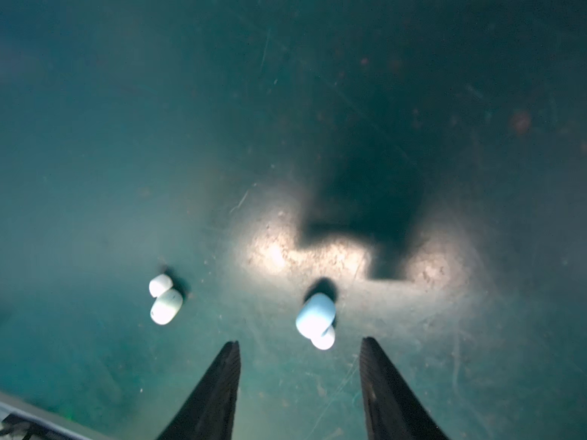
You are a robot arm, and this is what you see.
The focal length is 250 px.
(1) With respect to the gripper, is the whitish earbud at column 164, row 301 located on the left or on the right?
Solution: Left
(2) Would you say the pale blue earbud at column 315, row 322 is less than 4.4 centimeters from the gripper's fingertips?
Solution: Yes
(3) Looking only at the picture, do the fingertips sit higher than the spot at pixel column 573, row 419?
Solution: Yes
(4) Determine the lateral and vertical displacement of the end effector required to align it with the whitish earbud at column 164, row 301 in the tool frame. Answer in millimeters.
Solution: Left by 78 millimeters, down by 21 millimeters
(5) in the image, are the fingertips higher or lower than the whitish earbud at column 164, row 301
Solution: Lower
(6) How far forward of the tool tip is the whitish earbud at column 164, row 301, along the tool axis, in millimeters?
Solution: 47 millimeters
